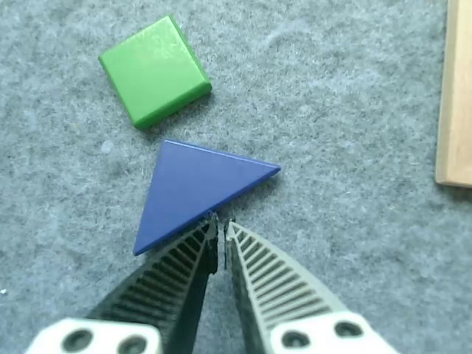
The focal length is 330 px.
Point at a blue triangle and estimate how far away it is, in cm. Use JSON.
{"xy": [195, 188], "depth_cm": 12.7}
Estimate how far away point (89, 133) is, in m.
0.143
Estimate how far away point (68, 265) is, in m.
0.138
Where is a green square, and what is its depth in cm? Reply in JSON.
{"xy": [155, 70], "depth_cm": 13.4}
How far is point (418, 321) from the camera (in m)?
0.124
